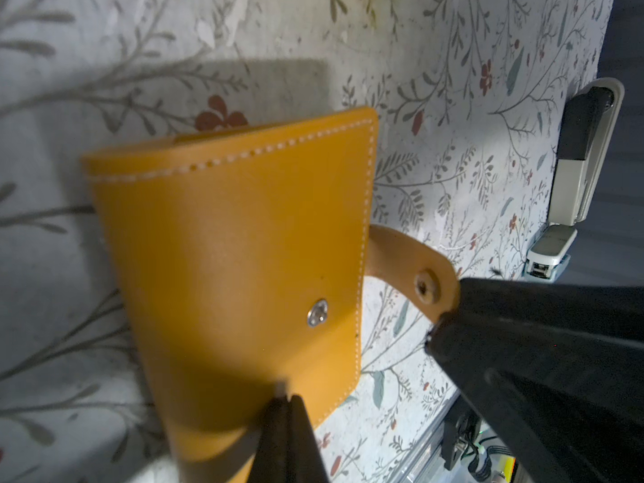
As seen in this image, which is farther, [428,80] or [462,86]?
[462,86]

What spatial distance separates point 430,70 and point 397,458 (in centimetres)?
23.8

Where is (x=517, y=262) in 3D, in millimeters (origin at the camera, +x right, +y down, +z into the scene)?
(212, 22, 364)

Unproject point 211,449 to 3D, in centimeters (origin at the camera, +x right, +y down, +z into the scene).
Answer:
(-3.0, 5.2, 7.8)

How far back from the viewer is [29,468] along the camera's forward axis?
6.0 centimetres

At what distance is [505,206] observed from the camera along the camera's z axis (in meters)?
0.284

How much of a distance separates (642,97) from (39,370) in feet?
2.145

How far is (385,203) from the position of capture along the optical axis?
0.144m

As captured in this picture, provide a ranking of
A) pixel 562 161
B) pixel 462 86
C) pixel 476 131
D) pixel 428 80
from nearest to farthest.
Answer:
pixel 428 80
pixel 462 86
pixel 476 131
pixel 562 161

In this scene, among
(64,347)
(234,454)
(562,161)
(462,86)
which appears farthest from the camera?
(562,161)

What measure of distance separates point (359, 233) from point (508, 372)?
0.053m

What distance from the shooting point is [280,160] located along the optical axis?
6.8cm

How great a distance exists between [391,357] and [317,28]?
0.161 metres

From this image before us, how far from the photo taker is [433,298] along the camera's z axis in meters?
0.098

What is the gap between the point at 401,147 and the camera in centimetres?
14.3

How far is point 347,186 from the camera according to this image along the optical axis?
8.8cm

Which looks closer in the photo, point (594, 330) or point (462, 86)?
point (594, 330)

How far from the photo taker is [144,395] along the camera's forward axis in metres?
0.076

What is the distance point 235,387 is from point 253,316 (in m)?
0.019

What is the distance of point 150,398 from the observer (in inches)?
3.04

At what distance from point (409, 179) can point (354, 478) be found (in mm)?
165

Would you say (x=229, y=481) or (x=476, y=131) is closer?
(x=229, y=481)

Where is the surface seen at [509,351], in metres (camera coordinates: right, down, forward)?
(0.045, 0.025, 0.080)
